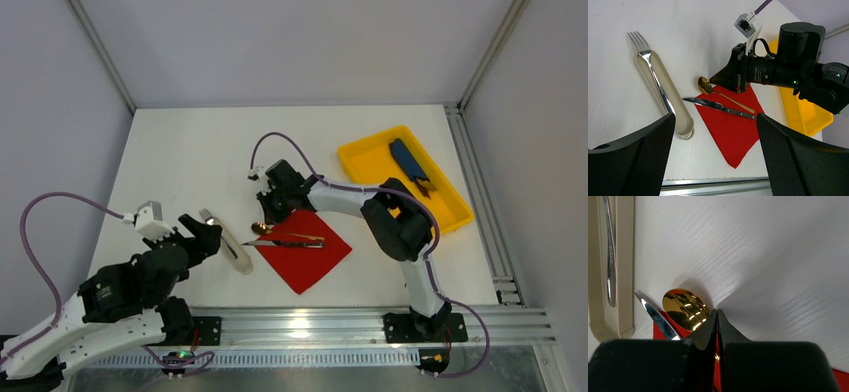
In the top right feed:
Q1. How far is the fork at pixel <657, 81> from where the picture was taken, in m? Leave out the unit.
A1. 0.333

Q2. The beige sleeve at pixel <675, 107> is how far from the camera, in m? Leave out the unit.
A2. 0.348

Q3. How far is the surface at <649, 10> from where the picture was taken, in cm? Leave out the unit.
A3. 35.3

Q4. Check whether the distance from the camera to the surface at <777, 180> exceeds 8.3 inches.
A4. nope

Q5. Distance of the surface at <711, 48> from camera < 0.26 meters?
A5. nope

